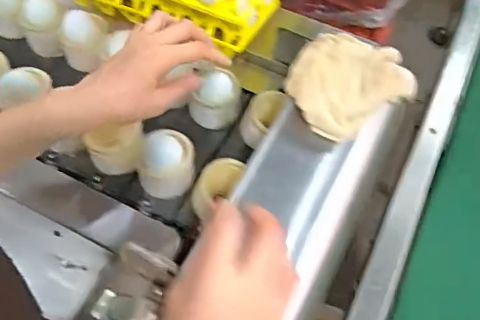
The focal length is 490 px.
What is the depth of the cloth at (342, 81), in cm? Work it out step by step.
Edges: (301, 116), (399, 52)
Actual span ~ 13.0 cm
Span in pixels = sqrt((399 - 301)**2 + (116 - 52)**2) = 117 px
Depth = focal length * actual span / span in pixels = 490 * 13.0 / 117 = 54.4 cm
